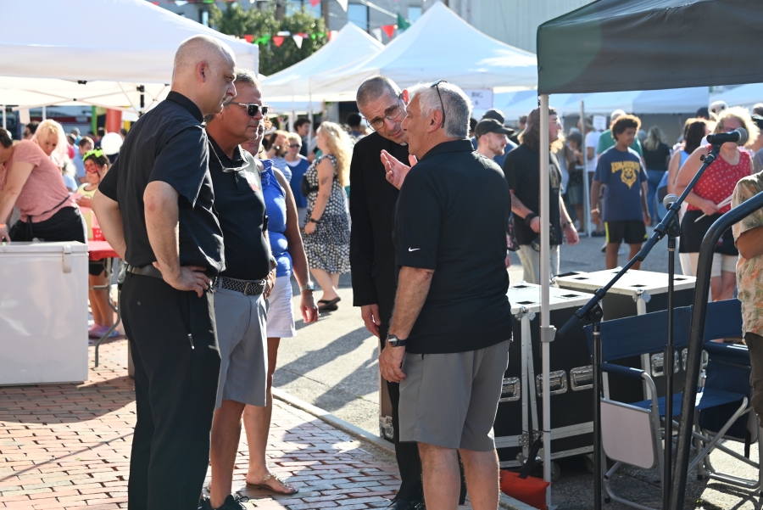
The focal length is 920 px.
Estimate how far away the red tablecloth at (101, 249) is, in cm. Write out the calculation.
Opposite edges: (89, 255), (119, 255)
Actual size across the view ≈ 25.0 cm
Size in the image = 119 − 89 = 30 px
Depth = focal length × actual size ÷ size in the image = 920 × 25.0 ÷ 30 = 766.7 cm
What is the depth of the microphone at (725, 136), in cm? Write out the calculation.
Opposite edges: (706, 136), (748, 136)
Actual size across the view ≈ 16.0 cm
Size in the image = 748 − 706 = 42 px
Depth = focal length × actual size ÷ size in the image = 920 × 16.0 ÷ 42 = 350.5 cm
